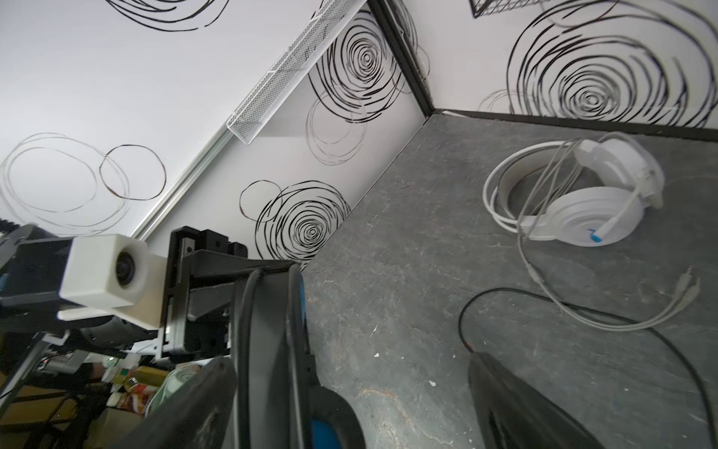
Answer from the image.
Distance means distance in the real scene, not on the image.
dist the spot at column 496, row 371 to the spot at column 615, row 92? Answer in a sentence.
The distance from the spot at column 496, row 371 to the spot at column 615, row 92 is 61.2 cm.

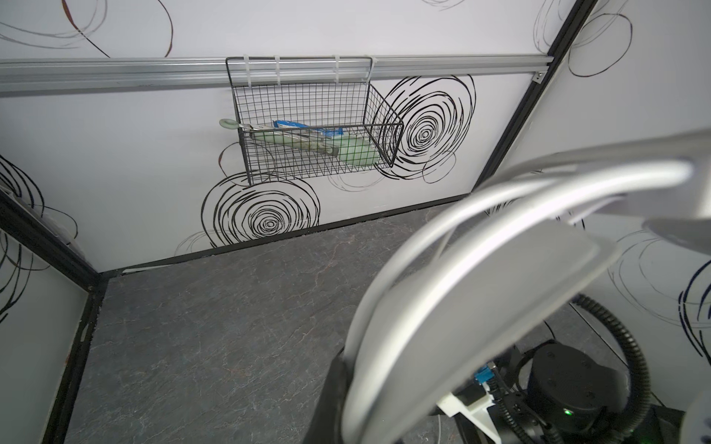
dist the spot at column 269, row 30 to the spot at column 151, row 325? Answer in a sentence.
The distance from the spot at column 269, row 30 to the spot at column 151, row 325 is 60.0 cm.

